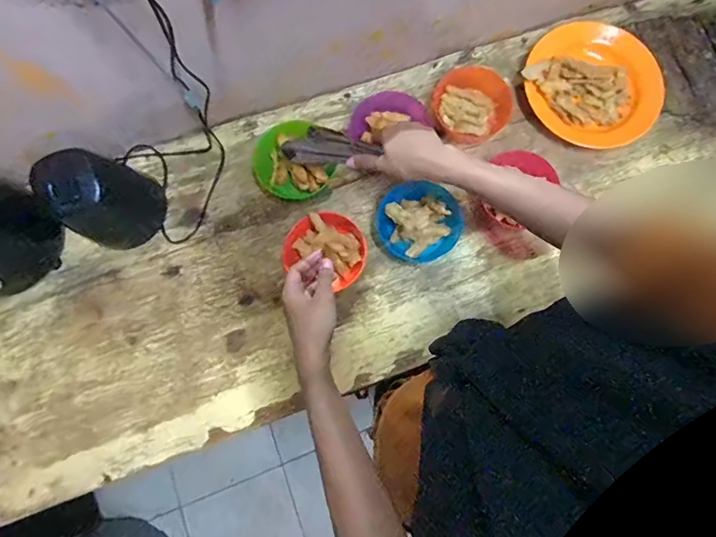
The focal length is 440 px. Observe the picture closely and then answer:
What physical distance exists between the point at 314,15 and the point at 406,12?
123 mm

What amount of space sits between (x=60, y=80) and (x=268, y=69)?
0.23 metres

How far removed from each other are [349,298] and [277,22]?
1.224 ft

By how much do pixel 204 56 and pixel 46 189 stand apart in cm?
24.6

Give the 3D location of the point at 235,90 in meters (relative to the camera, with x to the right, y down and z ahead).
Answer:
(-0.163, -0.246, 0.608)

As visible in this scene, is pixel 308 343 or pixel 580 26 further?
pixel 580 26

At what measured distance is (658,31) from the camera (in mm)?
656

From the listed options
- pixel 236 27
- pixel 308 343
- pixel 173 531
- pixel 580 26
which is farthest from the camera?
pixel 173 531

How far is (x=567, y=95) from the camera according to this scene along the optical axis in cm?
63.7

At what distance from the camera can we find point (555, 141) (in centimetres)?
64.3

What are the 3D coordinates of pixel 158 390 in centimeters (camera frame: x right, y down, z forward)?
(-26.5, 16.4, 64.4)

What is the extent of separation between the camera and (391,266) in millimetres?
639

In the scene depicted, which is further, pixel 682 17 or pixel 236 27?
pixel 682 17

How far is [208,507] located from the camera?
133.6 cm

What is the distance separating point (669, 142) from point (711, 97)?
0.361 ft

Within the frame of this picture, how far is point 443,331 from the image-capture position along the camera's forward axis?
621mm

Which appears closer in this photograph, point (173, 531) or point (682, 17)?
point (682, 17)

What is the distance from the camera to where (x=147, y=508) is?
1.30 meters

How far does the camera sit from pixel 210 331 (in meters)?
0.65

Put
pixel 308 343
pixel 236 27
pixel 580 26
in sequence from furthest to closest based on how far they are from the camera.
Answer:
pixel 580 26
pixel 236 27
pixel 308 343

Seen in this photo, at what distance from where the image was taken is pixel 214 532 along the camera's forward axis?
4.357ft

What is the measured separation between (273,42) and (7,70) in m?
0.28

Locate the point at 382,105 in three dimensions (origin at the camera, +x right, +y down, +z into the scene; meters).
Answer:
(0.040, -0.247, 0.647)
